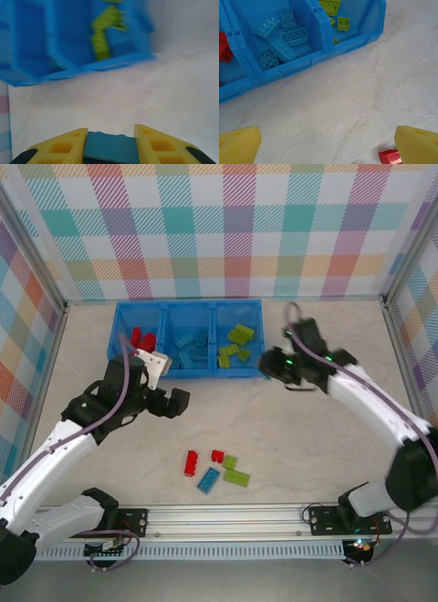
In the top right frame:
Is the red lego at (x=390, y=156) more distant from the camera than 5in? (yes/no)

Yes.

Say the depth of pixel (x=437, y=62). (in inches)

Depth: 15.3in.

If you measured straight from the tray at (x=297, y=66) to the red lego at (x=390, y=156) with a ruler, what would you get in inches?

Roughly 10.0in in a straight line.

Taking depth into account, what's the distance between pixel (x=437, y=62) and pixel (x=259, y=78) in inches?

Around 18.6in, point to point.

